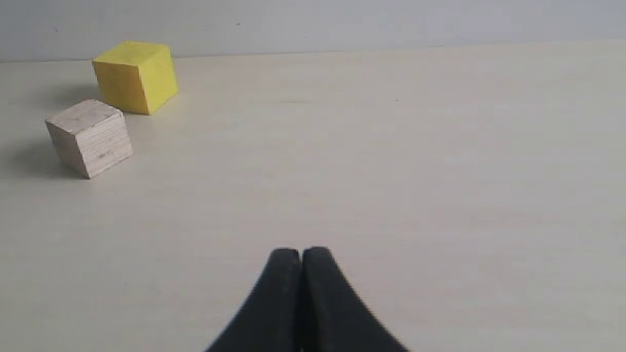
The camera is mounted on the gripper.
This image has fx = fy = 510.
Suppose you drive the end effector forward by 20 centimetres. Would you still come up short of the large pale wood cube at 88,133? yes
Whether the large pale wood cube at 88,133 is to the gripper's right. no
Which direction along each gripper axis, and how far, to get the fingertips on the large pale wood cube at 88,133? 18.1 centimetres to the left, 7.7 centimetres down, 33.2 centimetres forward
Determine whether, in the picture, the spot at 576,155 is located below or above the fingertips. above
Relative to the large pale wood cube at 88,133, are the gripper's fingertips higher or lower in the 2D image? lower
